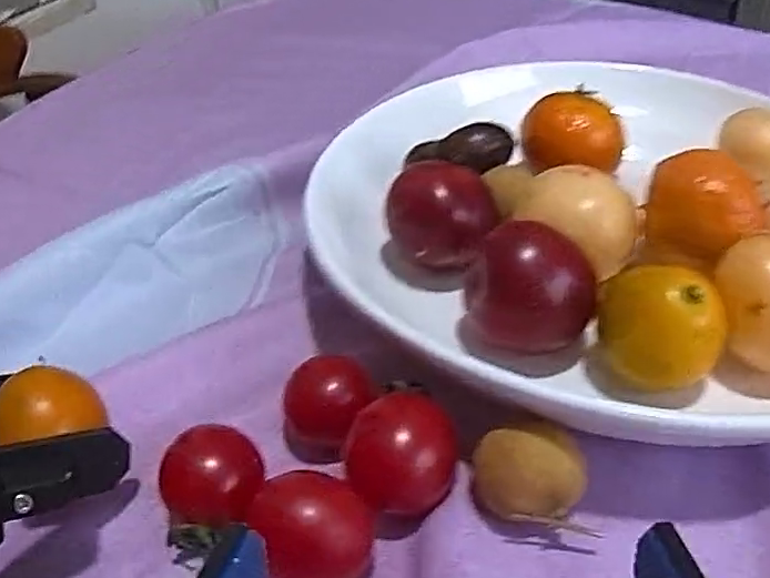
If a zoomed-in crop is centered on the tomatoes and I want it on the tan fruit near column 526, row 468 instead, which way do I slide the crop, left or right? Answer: Right
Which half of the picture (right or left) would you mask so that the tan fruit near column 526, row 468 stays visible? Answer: Left
